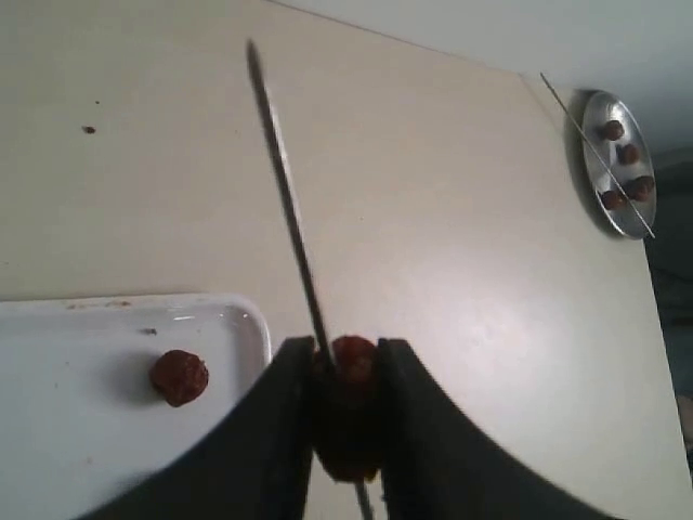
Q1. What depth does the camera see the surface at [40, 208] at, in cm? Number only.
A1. 27.3

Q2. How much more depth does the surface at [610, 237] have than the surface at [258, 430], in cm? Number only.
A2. 61.3

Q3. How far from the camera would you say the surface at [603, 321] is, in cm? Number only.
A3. 64.1

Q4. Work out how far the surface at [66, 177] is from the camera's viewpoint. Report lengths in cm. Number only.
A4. 28.3

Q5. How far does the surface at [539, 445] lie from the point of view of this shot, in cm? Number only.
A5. 51.5

